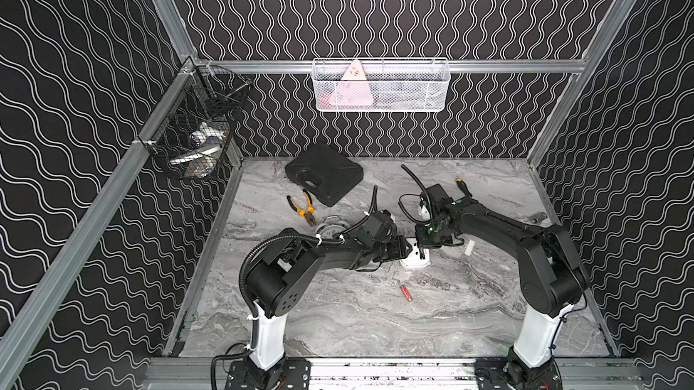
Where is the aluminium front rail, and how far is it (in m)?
(332, 379), 0.769 m
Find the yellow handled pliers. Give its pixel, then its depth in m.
(308, 215), 1.055 m
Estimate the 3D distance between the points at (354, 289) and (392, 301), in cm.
11.5
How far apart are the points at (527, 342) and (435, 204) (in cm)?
34.4
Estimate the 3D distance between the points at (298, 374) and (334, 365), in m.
0.09
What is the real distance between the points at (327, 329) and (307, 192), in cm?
48.0
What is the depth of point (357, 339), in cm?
82.3
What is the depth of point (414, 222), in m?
0.83
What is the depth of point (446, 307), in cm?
87.1
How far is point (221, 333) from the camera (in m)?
0.83
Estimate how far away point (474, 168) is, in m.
1.21
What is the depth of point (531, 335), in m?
0.60
